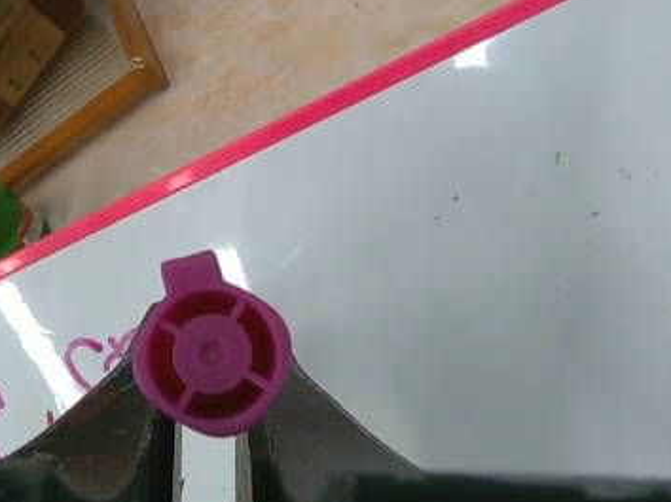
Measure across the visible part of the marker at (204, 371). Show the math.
Actual size ≈ 1.7 cm
Edge pixels: (185, 425), (237, 286)
Apparent size = √((237 − 185)² + (425 − 286)²) = 148 px
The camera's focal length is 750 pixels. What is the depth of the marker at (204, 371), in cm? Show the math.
Depth = focal length × actual size ÷ apparent size = 750 × 1.7 ÷ 148 = 8.6 cm
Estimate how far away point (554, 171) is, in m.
0.187
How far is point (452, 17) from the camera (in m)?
0.465
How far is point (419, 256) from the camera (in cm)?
20.0
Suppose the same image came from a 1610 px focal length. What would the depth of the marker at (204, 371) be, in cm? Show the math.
Depth = focal length × actual size ÷ apparent size = 1610 × 1.7 ÷ 148 = 18.5 cm
